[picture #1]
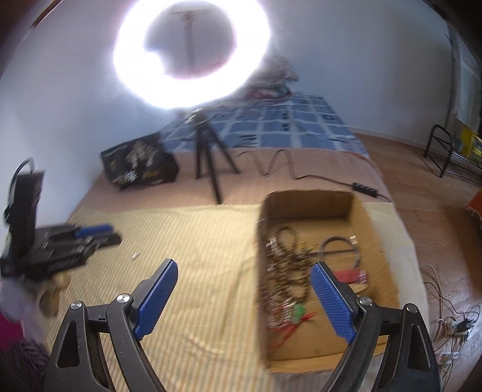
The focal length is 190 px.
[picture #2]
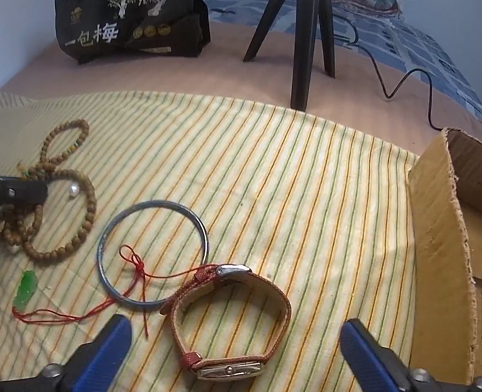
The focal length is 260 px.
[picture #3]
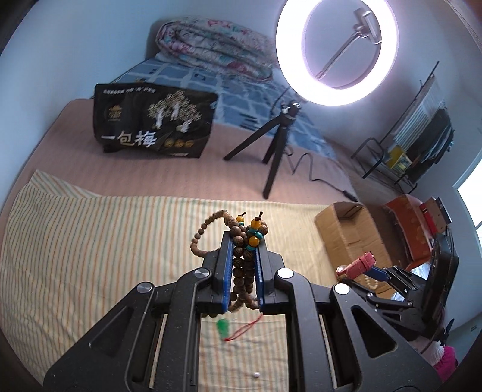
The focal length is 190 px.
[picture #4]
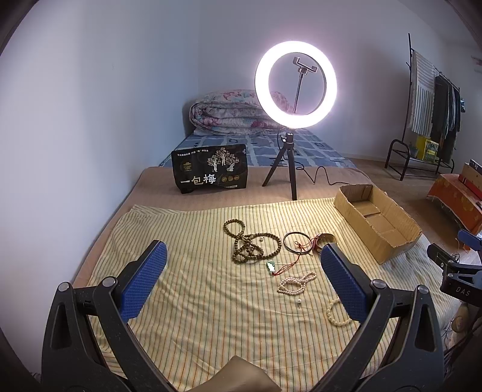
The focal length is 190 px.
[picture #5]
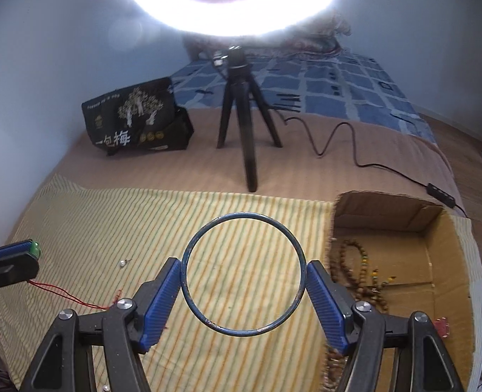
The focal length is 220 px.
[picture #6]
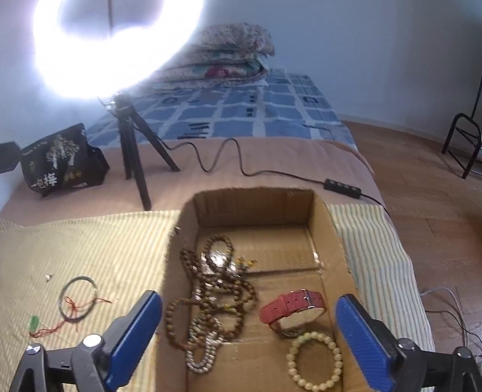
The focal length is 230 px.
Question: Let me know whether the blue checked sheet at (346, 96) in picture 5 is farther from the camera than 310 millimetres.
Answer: Yes.

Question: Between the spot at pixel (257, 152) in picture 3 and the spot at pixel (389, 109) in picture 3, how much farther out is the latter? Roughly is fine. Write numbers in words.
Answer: One thousand thirty-nine millimetres.

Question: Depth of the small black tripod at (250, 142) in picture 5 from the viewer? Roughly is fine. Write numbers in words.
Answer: Three hundred millimetres.

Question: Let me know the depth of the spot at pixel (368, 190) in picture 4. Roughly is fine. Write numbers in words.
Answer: Five hundred twenty-four millimetres.

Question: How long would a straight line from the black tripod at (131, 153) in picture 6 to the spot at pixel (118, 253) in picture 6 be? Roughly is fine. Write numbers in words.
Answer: One hundred sixty-four millimetres.

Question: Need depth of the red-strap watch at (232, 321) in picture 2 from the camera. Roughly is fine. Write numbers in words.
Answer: One hundred twenty-eight millimetres.

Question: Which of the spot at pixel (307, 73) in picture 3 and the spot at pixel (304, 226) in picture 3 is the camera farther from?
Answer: The spot at pixel (304, 226) in picture 3.

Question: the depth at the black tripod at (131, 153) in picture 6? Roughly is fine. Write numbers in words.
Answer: Three hundred fifty-nine millimetres.

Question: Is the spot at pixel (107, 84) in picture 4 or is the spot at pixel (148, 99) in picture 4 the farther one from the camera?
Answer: The spot at pixel (148, 99) in picture 4.

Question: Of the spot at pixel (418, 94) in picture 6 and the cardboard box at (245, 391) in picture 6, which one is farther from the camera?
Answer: The spot at pixel (418, 94) in picture 6.

